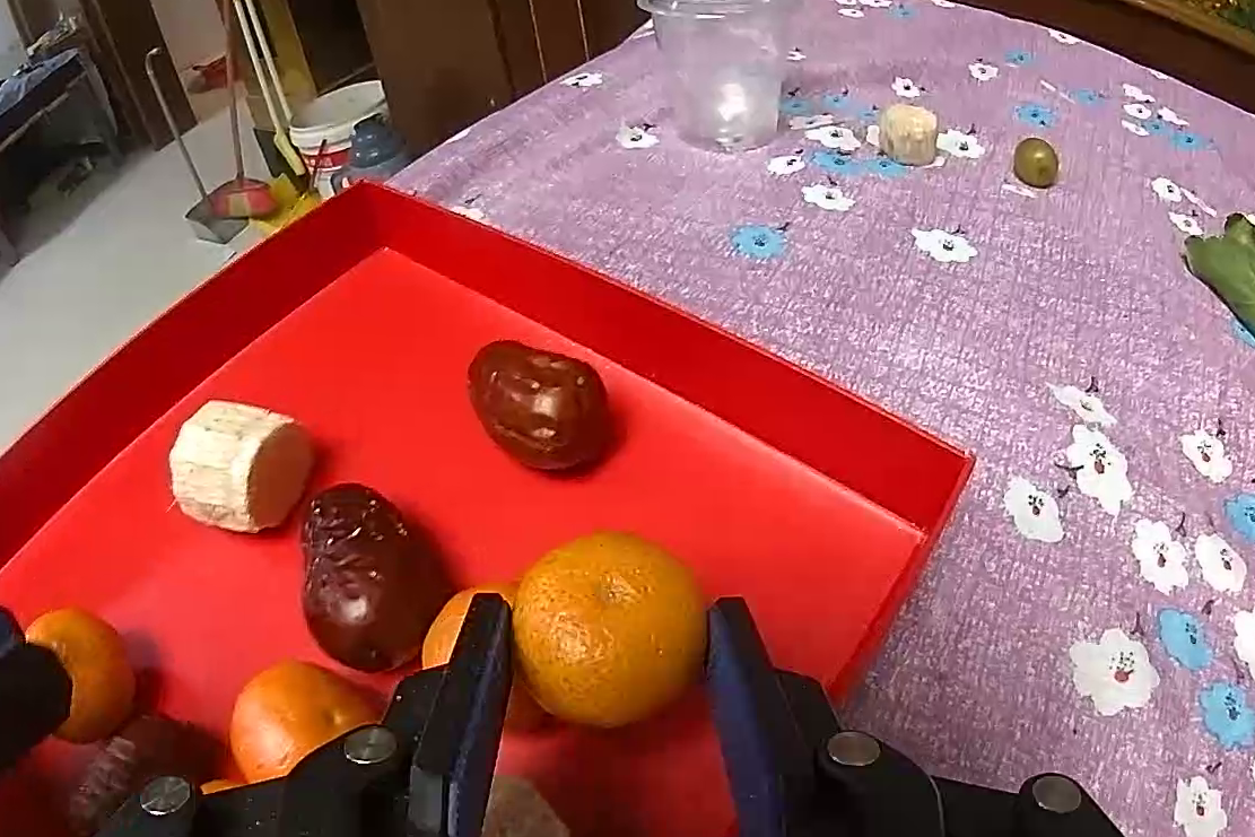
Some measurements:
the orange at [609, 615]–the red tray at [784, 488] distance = 8.5cm
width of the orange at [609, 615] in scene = 3.2cm
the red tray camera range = 17.9cm
